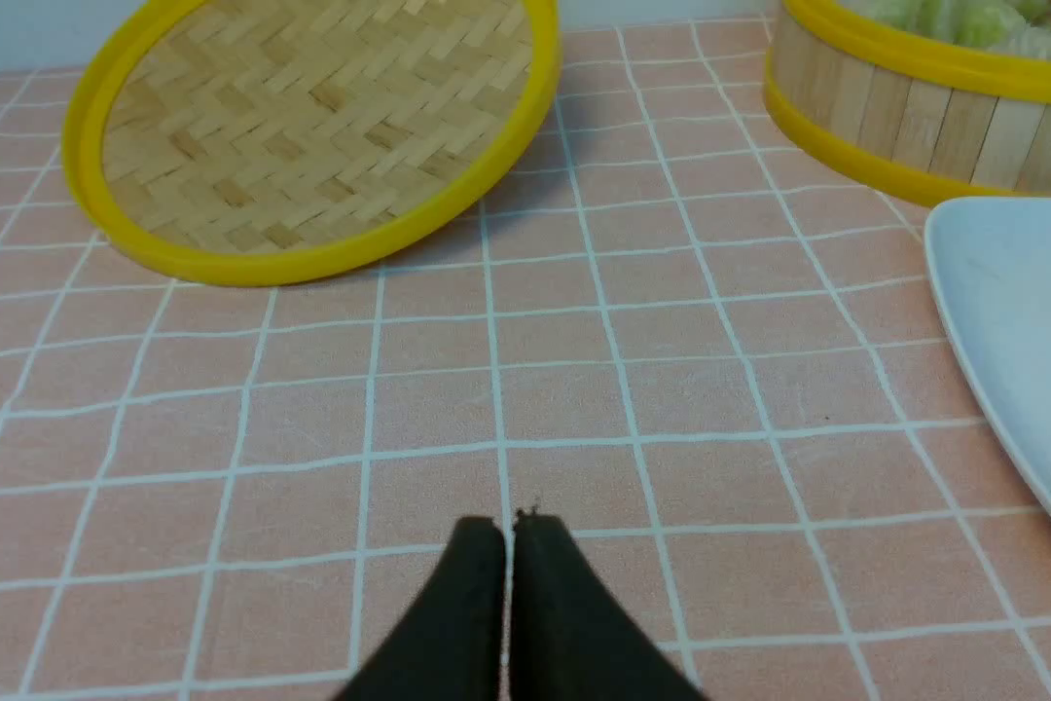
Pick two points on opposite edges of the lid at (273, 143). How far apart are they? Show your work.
Physical size: about 23.3 cm
Edges: (62, 143), (529, 143)
Size in the image = 529 - 62 = 467 px
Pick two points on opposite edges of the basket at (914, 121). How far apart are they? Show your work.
Physical size: about 7.2 cm
Edges: (918, 204), (955, 46)
Size in the image = sqrt((955 - 918)^2 + (204 - 46)^2) = 162 px
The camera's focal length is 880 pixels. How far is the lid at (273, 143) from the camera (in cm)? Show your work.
Depth = focal length * physical size / size in the image = 880 * 23.3 / 467 = 43.9 cm
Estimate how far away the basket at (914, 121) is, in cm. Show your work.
Depth = focal length * physical size / size in the image = 880 * 7.2 / 162 = 39.1 cm
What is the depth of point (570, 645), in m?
0.082
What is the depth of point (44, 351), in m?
0.358
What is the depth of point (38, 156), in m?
0.487
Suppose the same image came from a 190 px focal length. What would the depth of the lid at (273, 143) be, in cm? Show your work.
Depth = focal length * physical size / size in the image = 190 * 23.3 / 467 = 9.5 cm
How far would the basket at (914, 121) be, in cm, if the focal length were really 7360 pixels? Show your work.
Depth = focal length * physical size / size in the image = 7360 * 7.2 / 162 = 327.1 cm
